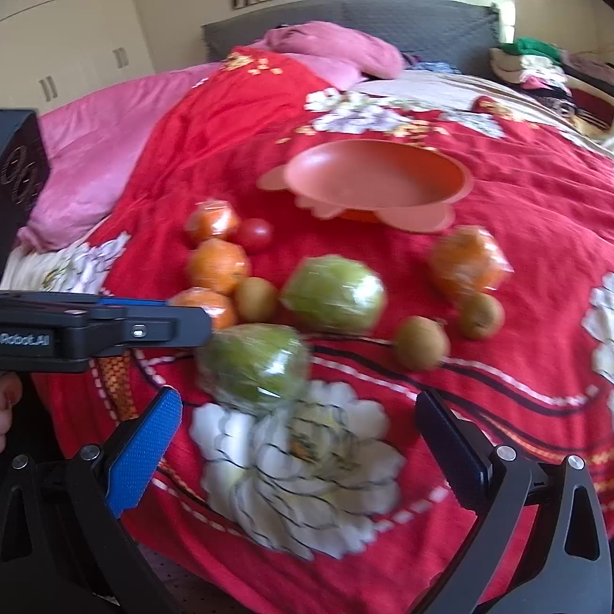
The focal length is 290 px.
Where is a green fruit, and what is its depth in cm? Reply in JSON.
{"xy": [331, 293], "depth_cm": 13.5}
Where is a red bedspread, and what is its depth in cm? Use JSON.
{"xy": [334, 549], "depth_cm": 9.0}
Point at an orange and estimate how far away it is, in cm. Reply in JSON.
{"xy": [219, 263], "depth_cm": 16.9}
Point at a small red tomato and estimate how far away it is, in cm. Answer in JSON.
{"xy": [253, 235], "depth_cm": 19.7}
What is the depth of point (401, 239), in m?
0.178
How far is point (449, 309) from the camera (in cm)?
14.4
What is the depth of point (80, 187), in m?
0.293
